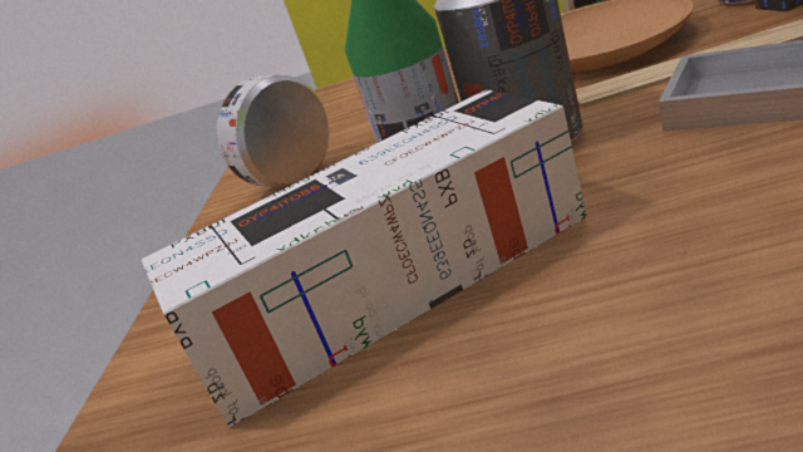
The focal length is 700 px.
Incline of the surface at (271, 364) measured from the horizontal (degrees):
90
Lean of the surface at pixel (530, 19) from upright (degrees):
0
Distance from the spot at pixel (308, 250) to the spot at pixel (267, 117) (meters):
0.235
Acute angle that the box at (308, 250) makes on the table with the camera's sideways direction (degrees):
28
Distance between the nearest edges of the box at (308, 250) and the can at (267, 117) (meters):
0.152
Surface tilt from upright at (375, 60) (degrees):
0
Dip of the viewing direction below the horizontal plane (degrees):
26
